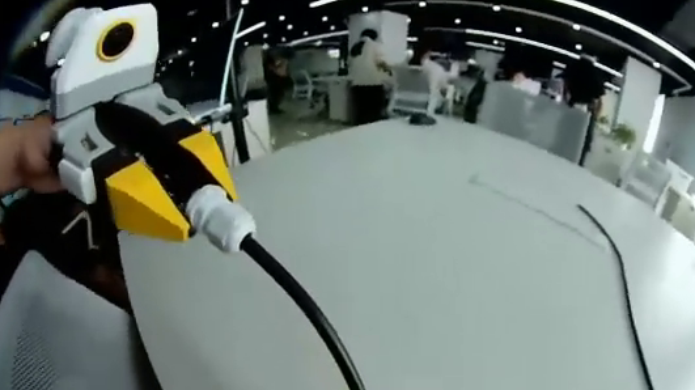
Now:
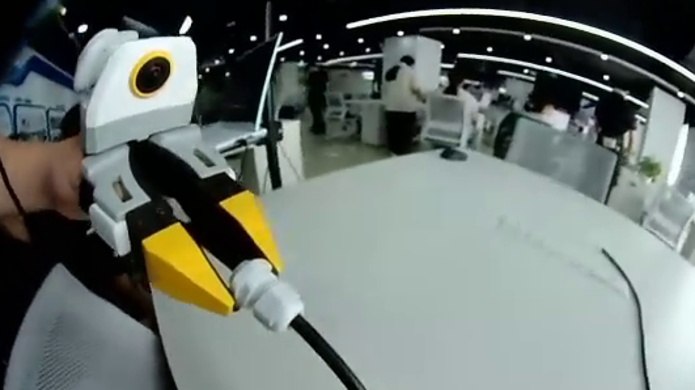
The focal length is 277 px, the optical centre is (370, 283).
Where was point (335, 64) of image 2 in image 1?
[300, 44]
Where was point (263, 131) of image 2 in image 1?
[228, 106]
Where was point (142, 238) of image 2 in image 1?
[105, 177]
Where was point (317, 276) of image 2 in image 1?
[288, 239]
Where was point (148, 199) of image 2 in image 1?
[112, 146]
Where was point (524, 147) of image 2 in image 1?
[494, 112]
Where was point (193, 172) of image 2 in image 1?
[154, 120]
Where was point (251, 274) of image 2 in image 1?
[205, 198]
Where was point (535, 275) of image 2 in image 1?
[513, 228]
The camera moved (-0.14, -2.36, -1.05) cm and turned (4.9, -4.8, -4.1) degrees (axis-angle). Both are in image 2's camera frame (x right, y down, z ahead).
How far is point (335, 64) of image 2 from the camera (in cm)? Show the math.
In image 1: (300, 44)
Lens distortion: too large to triangulate
Depth: about 411.4 cm
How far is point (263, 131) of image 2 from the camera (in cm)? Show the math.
In image 1: (228, 106)
Lens distortion: too large to triangulate
Depth: about 51.2 cm
